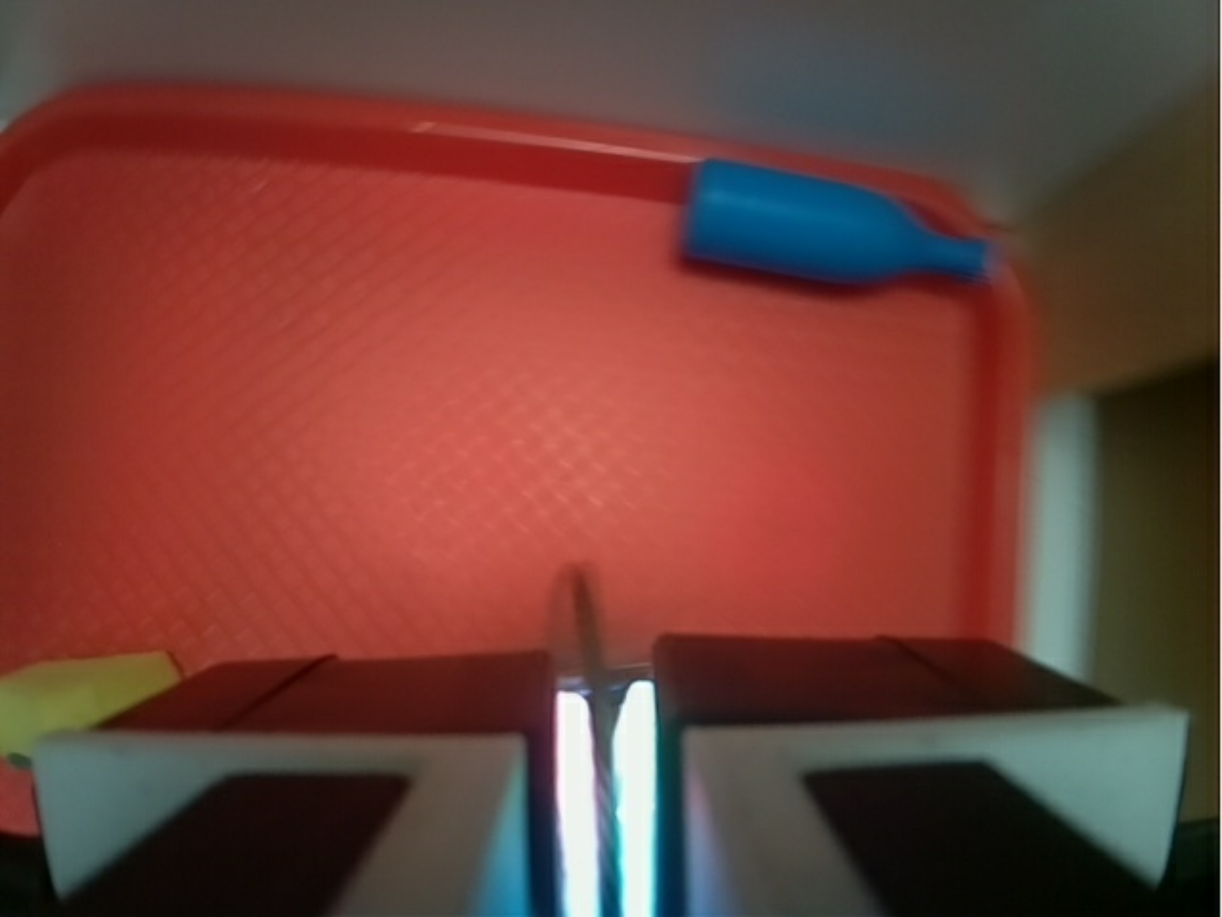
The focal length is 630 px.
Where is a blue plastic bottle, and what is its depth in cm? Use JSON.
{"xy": [757, 218], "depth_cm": 20.5}
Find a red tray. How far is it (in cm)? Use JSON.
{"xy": [354, 363], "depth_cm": 21.6}
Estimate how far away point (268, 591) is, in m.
0.205
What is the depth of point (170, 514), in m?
0.207
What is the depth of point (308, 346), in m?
0.216
